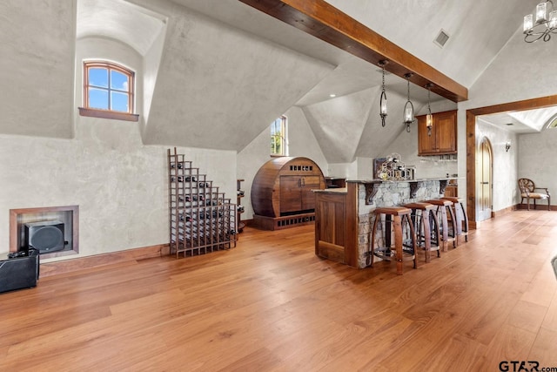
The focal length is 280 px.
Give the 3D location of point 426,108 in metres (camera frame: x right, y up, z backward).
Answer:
(3.68, 1.92, -6.86)

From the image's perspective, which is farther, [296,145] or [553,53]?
[296,145]

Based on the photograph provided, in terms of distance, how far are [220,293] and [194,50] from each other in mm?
2645

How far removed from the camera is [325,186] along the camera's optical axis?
648cm

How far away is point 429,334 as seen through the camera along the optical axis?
1887 mm

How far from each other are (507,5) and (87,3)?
6.00 meters

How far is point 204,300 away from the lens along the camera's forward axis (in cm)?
246

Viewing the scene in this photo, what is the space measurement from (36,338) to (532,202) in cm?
1163

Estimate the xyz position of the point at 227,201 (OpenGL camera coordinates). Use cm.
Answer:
(-88, -27, -476)

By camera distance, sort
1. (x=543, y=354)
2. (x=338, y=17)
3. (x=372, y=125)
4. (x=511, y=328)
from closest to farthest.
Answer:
1. (x=543, y=354)
2. (x=511, y=328)
3. (x=338, y=17)
4. (x=372, y=125)

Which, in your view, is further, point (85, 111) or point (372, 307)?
point (85, 111)

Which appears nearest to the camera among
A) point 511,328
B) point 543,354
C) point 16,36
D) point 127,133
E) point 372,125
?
point 543,354

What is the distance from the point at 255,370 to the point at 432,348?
112 cm

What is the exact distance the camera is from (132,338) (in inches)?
74.2

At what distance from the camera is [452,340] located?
71.8 inches

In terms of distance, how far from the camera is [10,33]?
2287 mm

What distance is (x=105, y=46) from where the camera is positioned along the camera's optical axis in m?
3.54

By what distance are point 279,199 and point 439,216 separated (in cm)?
285

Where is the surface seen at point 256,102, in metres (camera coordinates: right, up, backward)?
(-0.34, 1.27, -4.21)

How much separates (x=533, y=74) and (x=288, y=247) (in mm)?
5361

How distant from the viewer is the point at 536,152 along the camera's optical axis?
845 cm

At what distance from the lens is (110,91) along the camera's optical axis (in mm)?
3658

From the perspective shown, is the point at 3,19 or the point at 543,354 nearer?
the point at 543,354
